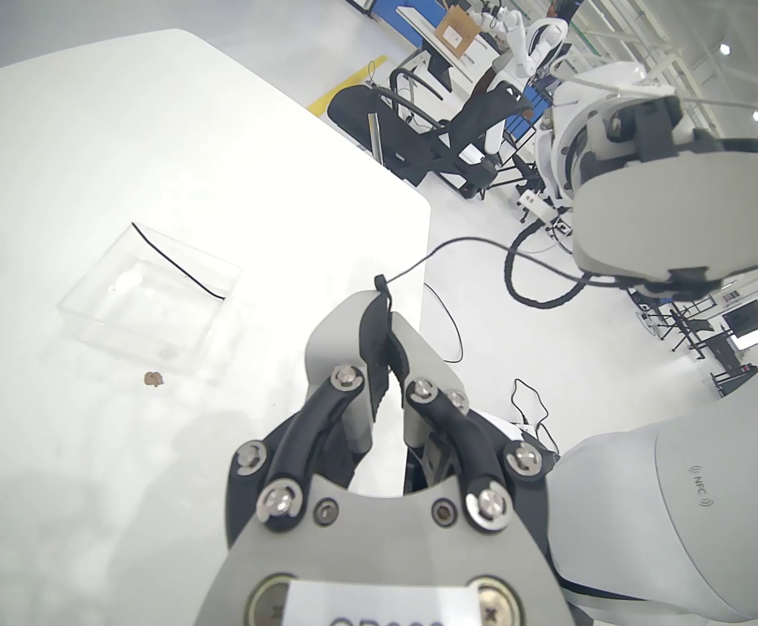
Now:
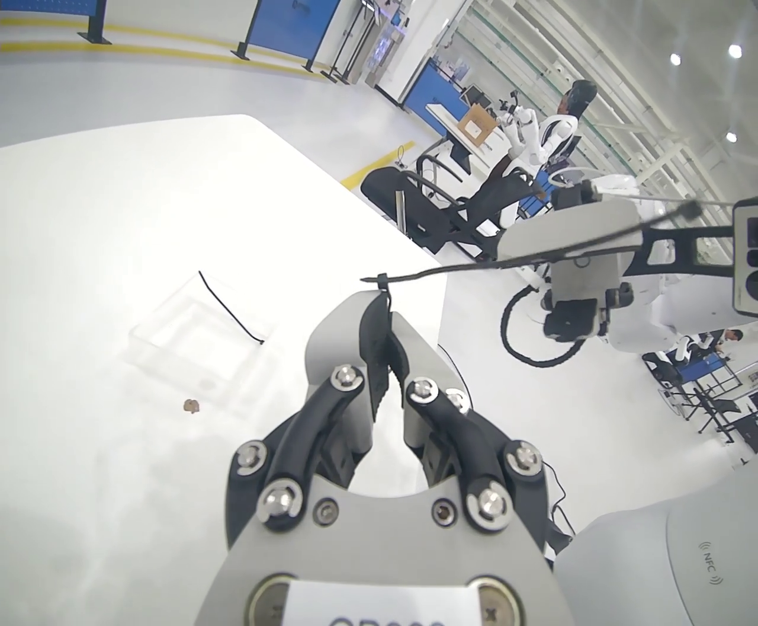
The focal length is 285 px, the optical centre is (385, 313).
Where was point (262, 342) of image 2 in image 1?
[223, 300]
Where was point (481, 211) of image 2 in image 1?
[464, 134]
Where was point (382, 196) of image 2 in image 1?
[353, 121]
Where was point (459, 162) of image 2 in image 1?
[438, 77]
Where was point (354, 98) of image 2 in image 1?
[313, 6]
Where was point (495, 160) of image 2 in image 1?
[478, 74]
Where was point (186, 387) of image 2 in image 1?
[144, 360]
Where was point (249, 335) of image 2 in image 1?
[207, 292]
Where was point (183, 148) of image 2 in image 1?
[100, 75]
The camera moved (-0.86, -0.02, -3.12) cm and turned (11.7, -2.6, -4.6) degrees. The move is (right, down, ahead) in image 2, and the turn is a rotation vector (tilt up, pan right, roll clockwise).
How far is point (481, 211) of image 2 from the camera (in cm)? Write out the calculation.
Same point in image 1: (464, 134)
Lens distortion: small
Without the rotation = (464, 134) rotated by (-11.7, 2.6, 4.6) degrees = (481, 212)
Parallax in y = 212 - 211 = 1 px, too small to triangulate
Depth by eye ≈ 137.0 cm
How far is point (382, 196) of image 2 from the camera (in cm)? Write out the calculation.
Same point in image 1: (353, 121)
Lens distortion: small
Without the rotation = (353, 121) rotated by (-11.7, 2.6, 4.6) degrees = (380, 195)
Parallax in x = 380 - 382 = -2 px, too small to triangulate
Depth by eye ≈ 115.4 cm
